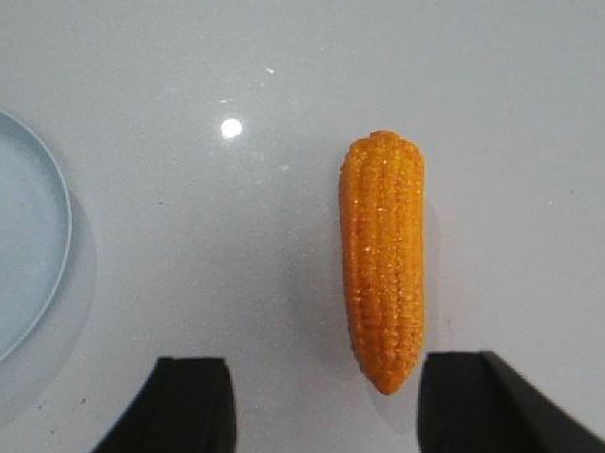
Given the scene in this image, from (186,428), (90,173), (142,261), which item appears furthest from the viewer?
(90,173)

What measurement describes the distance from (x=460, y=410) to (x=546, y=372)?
0.822 feet

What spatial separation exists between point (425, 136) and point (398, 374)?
0.15 m

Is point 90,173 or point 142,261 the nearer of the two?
point 142,261

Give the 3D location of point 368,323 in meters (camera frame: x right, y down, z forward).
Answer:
(0.032, 0.047, 0.300)

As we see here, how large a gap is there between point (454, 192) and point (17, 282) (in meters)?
0.26

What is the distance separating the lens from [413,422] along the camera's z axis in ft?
1.04

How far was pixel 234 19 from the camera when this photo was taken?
1.374 feet

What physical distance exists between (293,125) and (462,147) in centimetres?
10.3

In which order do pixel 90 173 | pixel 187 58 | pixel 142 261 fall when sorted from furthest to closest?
pixel 187 58 → pixel 90 173 → pixel 142 261

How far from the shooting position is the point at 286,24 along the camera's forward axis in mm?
413

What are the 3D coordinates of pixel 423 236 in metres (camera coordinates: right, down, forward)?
(0.063, 0.005, 0.324)

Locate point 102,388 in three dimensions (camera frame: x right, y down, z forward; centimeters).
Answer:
(-10.8, 8.7, 33.8)

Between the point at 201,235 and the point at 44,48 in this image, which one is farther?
the point at 44,48

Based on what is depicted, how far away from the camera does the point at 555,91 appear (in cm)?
37.9

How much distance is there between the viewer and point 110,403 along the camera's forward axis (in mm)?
335

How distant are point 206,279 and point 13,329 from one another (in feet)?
0.36

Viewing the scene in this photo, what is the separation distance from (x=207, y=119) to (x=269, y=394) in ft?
0.57

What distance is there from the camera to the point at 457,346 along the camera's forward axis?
331mm

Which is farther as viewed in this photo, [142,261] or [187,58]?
[187,58]

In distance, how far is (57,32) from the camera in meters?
0.43

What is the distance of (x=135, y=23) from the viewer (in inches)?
16.71

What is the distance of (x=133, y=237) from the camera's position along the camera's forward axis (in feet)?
1.21
